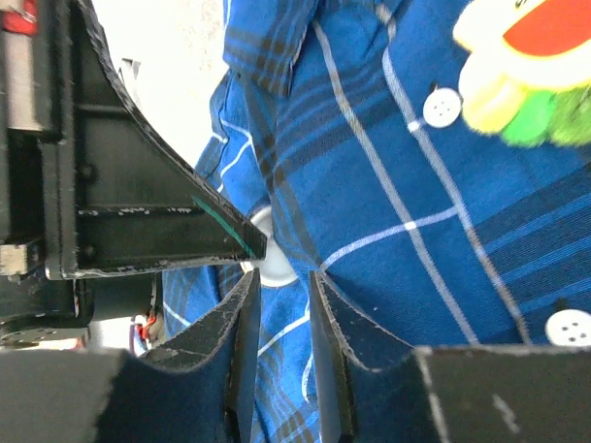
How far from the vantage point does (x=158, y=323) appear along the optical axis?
35.9 cm

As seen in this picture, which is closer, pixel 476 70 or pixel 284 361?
pixel 476 70

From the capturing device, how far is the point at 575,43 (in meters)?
0.10

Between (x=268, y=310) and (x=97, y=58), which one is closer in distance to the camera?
(x=97, y=58)

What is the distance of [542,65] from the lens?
0.10 meters

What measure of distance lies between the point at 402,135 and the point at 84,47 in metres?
0.12

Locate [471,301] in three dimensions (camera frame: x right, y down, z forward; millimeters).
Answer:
(59, 27, 128)

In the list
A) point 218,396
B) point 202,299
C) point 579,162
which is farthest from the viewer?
point 202,299

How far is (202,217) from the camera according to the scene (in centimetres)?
16.6

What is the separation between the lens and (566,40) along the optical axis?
0.10 metres

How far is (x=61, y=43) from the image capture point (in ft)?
0.41

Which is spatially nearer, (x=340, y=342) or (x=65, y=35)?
(x=340, y=342)

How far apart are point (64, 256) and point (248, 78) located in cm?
13.5

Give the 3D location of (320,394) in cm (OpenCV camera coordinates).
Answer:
(0.7, 5.0, 10.9)

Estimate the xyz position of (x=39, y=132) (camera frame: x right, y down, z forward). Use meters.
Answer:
(-0.084, -0.029, 0.123)

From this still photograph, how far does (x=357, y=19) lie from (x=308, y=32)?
2.6cm

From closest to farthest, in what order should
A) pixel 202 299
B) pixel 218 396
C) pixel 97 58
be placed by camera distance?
pixel 218 396, pixel 97 58, pixel 202 299

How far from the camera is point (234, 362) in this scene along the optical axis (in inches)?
3.16

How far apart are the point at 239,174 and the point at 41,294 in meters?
0.17

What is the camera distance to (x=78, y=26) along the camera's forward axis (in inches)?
5.20

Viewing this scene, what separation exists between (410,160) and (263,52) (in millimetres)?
104

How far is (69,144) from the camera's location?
0.13 meters

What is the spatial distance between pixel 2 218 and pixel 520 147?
165 millimetres
